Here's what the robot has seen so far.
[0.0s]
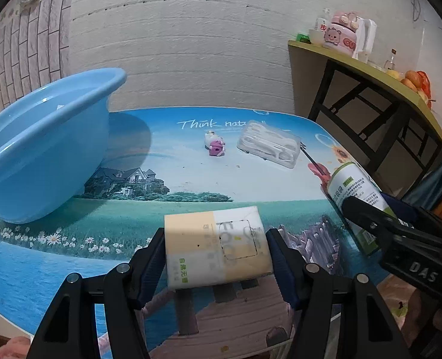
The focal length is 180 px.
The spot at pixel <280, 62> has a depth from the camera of 64 cm.
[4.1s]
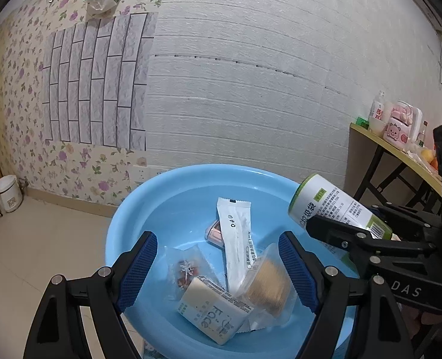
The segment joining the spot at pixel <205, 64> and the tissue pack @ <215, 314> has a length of 70 cm.
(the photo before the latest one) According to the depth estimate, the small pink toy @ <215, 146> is 21 cm from the camera.
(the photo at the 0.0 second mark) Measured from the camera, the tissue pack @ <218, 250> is 10 cm away.
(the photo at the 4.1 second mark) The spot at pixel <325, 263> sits 17 cm from the camera.
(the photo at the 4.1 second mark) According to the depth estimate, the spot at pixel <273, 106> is 66 cm from the camera.
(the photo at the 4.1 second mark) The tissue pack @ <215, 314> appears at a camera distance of 13 cm.
